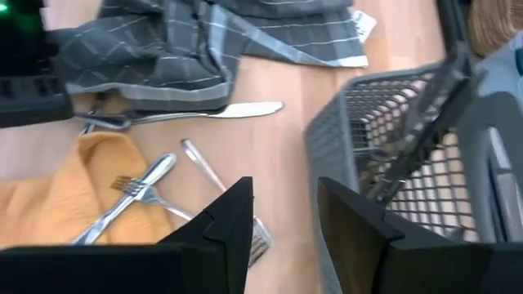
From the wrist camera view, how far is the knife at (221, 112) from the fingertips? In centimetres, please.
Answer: 26.0 centimeters
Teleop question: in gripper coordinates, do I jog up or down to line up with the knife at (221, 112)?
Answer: down
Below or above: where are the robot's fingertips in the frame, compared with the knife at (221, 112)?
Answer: below
